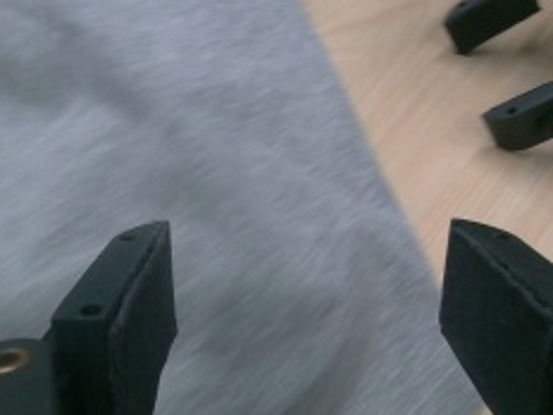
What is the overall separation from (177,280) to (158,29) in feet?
0.366

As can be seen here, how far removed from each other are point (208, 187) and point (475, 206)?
4.06 inches

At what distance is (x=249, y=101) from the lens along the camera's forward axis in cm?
20.3

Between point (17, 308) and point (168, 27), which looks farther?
point (168, 27)

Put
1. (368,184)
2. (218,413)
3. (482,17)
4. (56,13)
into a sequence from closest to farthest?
1. (218,413)
2. (368,184)
3. (56,13)
4. (482,17)

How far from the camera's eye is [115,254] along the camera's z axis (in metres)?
0.086

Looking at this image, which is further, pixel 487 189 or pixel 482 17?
pixel 482 17

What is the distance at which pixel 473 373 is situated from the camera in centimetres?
9.1

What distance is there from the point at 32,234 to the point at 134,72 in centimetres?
7.5

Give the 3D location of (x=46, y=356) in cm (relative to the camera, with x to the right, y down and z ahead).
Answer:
(-3.0, 1.9, 6.5)

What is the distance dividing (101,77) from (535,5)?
0.645 feet

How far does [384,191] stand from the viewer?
0.657 ft

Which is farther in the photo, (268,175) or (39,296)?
(268,175)

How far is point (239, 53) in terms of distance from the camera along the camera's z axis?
0.216 metres

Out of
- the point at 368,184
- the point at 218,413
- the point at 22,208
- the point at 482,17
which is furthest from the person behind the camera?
the point at 482,17

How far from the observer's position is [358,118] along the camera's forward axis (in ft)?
0.743

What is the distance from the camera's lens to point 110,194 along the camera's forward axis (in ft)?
0.581

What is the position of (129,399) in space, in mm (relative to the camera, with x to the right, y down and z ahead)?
(-21, 28, 74)

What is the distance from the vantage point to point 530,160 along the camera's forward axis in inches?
8.69

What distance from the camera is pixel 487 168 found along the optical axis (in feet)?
0.707

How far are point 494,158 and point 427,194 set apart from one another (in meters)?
0.039

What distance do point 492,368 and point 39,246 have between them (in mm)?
140

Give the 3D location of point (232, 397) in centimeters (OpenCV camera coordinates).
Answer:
(-1.3, 5.5, 14.8)
